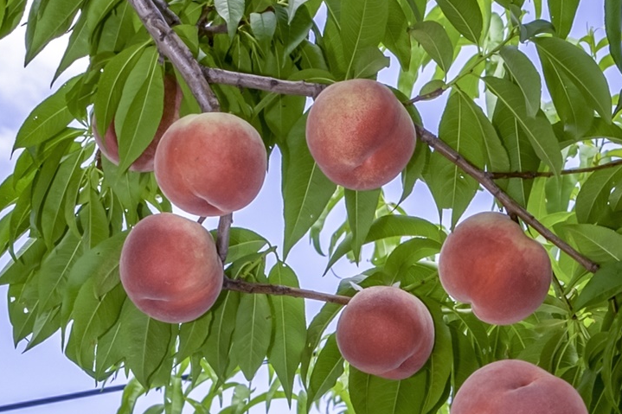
the green leaf located at (301, 187) width, estimated (cm): 3.8
3D dist the tree branch located at (421, 134) to the green leaf located at (301, 187) (cm): 9.4
the green leaf located at (301, 187) camera range (cm): 90.4
